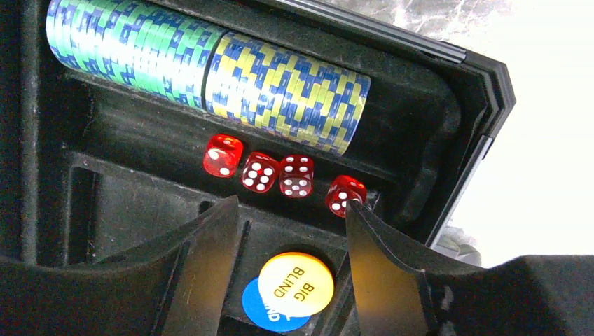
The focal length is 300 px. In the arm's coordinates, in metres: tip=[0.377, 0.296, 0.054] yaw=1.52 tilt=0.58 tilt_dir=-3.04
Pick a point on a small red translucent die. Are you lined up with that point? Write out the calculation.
Small red translucent die: at (347, 189)
Going straight down, the gripper lands at: (294, 193)
Offset right in the picture ≈ 0.029 m
Offset up in the picture ≈ 0.002 m
Picture right, in the arm's axes = (cos(yaw), sin(yaw)) = (cos(1.52), sin(1.52)) = (0.051, 0.999)
Picture up, in the arm's axes = (-sin(yaw), cos(yaw)) = (-0.999, 0.051)
Move = offset right × picture right + offset up × picture up = 0.029 × (0.051, 0.999) + 0.002 × (-0.999, 0.051) = (-0.001, 0.029) m
New position = tip + move = (0.377, 0.296) + (-0.001, 0.029) = (0.376, 0.325) m
Distance to move = √((-0.001)² + 0.029²) = 0.029 m
Lined up (within 0.02 m)? 0.029 ≥ 0.02, so no
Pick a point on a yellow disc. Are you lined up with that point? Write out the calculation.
Yellow disc: at (295, 283)
Going straight down, the gripper lands at: (294, 193)
Offset right in the picture ≈ -0.001 m
Offset up in the picture ≈ -0.066 m
Picture right, in the arm's axes = (cos(yaw), sin(yaw)) = (cos(1.52), sin(1.52)) = (0.051, 0.999)
Picture up, in the arm's axes = (-sin(yaw), cos(yaw)) = (-0.999, 0.051)
Move = offset right × picture right + offset up × picture up = -0.001 × (0.051, 0.999) + (-0.066) × (-0.999, 0.051) = (0.066, -0.004) m
New position = tip + move = (0.377, 0.296) + (0.066, -0.004) = (0.443, 0.292) m
Distance to move = √(0.066² + (-0.004)²) = 0.066 m
Lined up (within 0.02 m)? 0.066 ≥ 0.02, so no
